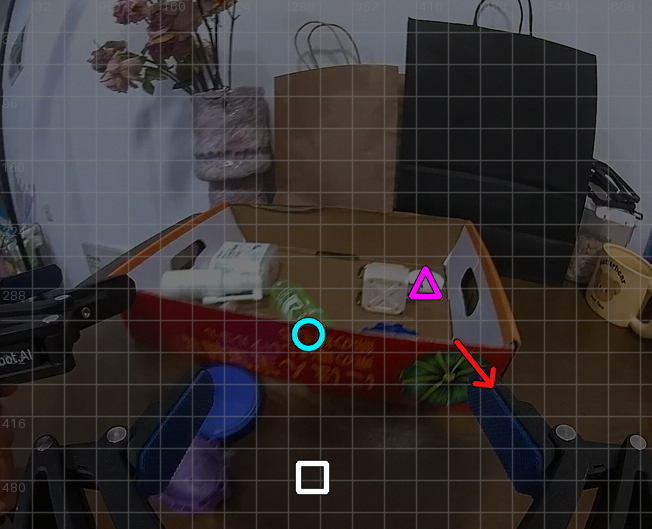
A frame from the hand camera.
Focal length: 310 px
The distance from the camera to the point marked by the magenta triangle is 31 centimetres.
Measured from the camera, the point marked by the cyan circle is 18 centimetres away.
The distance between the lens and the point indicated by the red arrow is 9 centimetres.
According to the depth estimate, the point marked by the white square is 15 centimetres from the camera.
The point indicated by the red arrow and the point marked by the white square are 13 centimetres apart.
